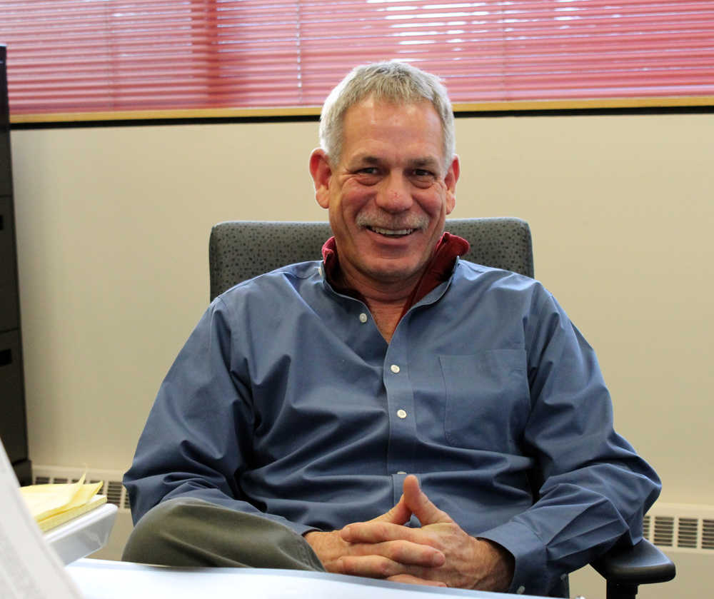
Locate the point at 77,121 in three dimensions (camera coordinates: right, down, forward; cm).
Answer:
(-83, -53, 251)

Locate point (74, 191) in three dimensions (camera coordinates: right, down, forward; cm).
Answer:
(-84, -32, 253)

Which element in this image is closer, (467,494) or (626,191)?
(467,494)

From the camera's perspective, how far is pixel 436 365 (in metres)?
1.41

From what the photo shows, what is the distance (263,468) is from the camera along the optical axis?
1391 mm

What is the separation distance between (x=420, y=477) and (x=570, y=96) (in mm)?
1290

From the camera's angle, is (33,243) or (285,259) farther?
(33,243)

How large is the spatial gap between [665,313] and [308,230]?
103 centimetres

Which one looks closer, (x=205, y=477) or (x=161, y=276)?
(x=205, y=477)

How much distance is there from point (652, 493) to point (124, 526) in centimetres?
170

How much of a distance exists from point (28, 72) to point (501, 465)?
6.65 feet

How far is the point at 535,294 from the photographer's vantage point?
148 centimetres

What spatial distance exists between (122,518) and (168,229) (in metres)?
0.86

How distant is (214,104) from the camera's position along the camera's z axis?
2.49m

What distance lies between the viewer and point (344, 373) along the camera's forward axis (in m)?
1.41

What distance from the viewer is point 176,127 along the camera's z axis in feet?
7.93

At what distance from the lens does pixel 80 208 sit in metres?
2.53

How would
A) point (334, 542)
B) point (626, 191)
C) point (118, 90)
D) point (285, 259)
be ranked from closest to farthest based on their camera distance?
point (334, 542)
point (285, 259)
point (626, 191)
point (118, 90)

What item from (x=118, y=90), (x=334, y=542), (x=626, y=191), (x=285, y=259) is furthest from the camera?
(x=118, y=90)

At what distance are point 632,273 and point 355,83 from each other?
40.5 inches

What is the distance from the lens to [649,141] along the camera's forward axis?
212cm

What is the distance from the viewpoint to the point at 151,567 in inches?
30.4

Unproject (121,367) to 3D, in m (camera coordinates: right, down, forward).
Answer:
(-0.70, 0.20, 2.53)
